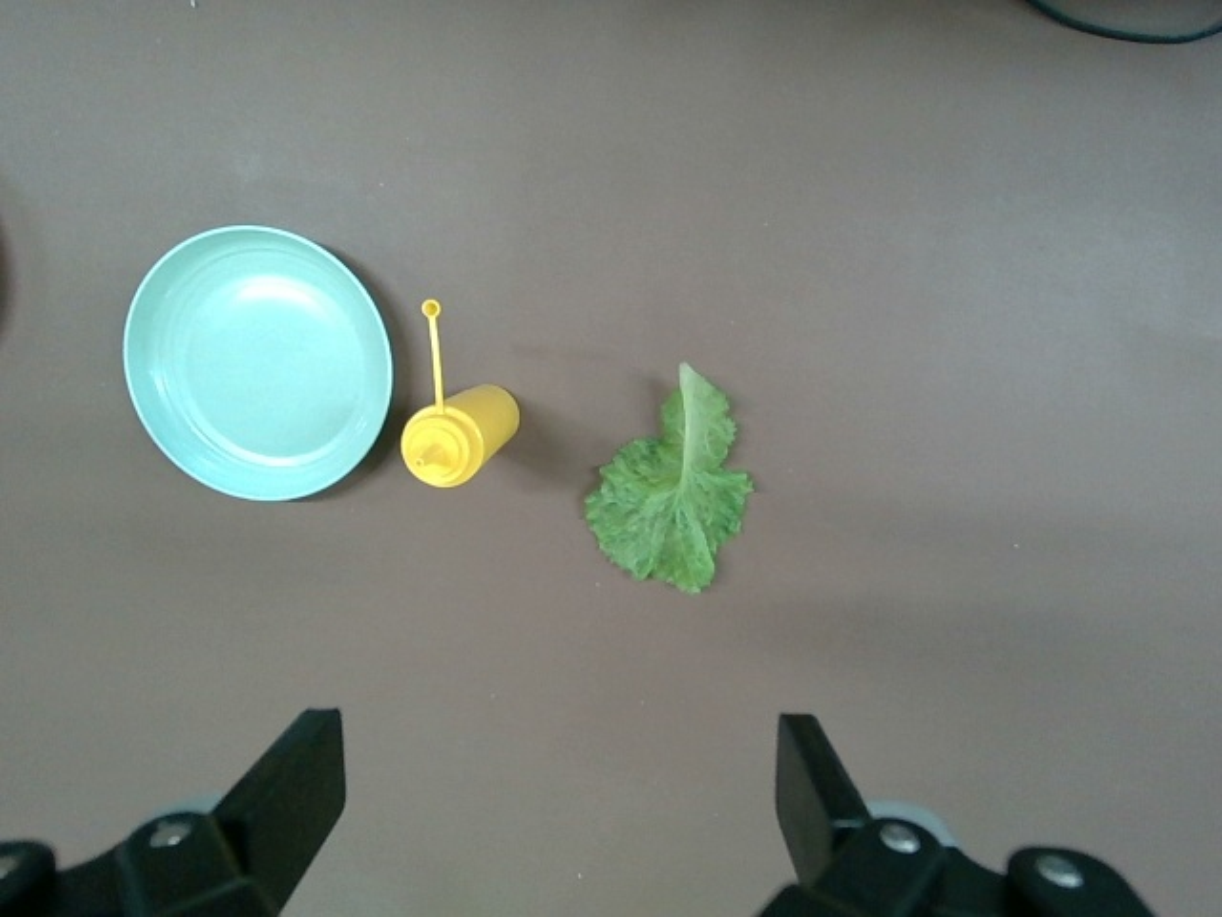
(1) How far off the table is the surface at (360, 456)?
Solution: 1.1 inches
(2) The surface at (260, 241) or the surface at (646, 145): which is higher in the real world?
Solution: The surface at (260, 241)
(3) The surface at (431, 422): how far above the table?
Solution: 5.9 inches
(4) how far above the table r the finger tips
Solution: 15.9 inches
